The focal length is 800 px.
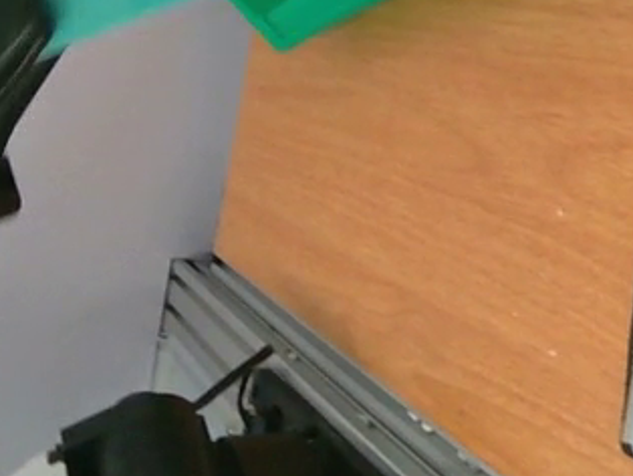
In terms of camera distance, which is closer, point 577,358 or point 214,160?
point 577,358

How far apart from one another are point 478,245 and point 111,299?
1.451 feet

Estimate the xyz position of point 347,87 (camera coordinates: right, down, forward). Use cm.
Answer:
(2.0, -9.7, 50.4)

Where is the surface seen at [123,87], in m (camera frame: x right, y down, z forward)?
(-0.166, -0.130, 0.680)

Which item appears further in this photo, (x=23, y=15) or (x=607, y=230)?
(x=607, y=230)

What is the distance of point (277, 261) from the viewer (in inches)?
22.69

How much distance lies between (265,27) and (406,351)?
0.23 metres

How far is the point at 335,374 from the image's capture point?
506mm

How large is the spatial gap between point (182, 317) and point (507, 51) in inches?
17.32

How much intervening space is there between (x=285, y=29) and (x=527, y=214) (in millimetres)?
220

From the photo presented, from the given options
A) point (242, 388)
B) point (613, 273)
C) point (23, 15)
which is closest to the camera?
point (23, 15)

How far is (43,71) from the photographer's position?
0.17 meters

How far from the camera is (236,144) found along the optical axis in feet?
2.13

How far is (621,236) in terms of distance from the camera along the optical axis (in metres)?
0.32

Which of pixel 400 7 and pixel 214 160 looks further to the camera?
pixel 214 160

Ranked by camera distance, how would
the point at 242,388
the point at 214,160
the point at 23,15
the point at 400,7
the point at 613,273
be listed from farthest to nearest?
the point at 214,160 → the point at 242,388 → the point at 400,7 → the point at 613,273 → the point at 23,15

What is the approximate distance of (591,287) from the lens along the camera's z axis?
32.9 cm

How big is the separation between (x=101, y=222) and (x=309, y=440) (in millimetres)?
324

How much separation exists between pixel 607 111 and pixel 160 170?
47.5cm

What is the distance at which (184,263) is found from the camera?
739 millimetres

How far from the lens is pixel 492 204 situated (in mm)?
384

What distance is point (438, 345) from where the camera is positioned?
0.41m

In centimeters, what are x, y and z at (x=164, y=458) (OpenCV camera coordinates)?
(-7.7, 11.1, 41.0)
